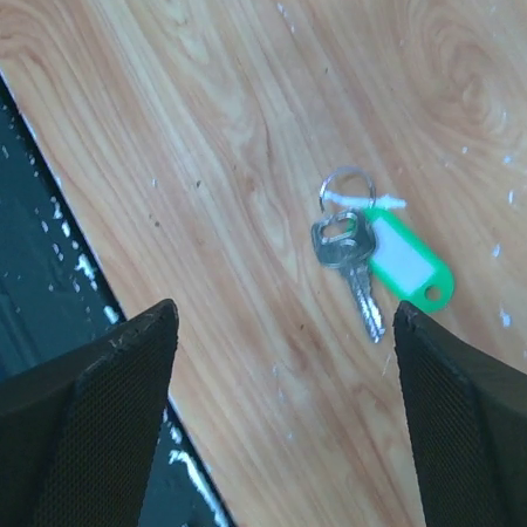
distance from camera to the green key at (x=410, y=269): 19.3 centimeters
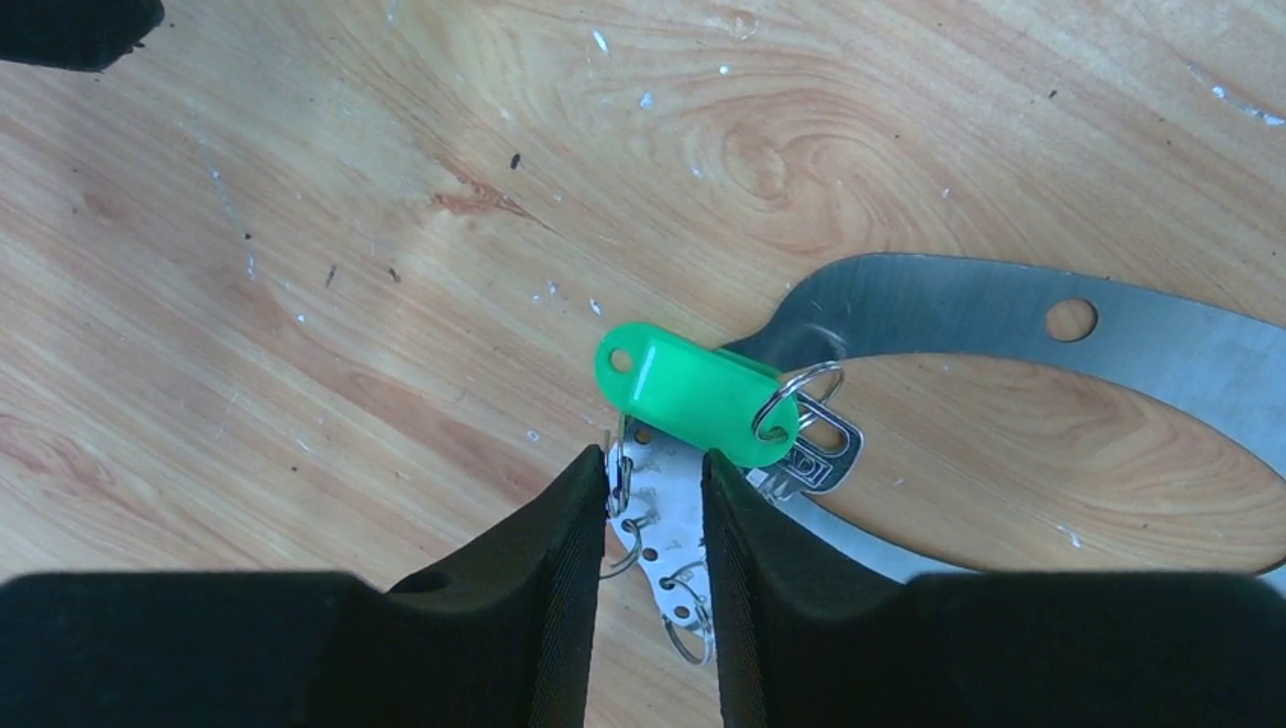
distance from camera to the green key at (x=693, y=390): 14.5 centimeters
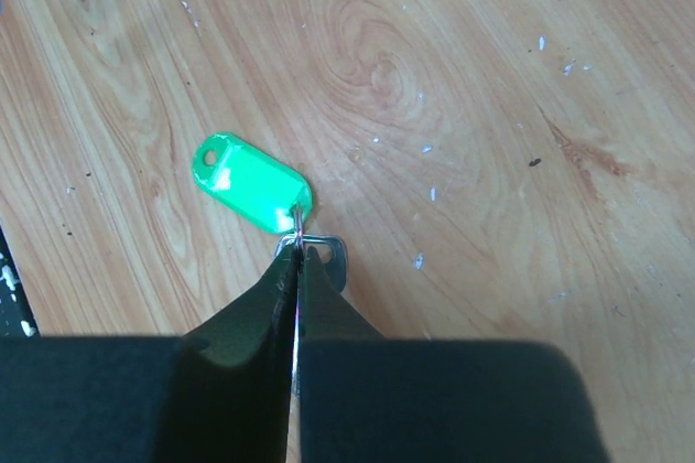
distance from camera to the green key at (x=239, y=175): 16.1 centimeters
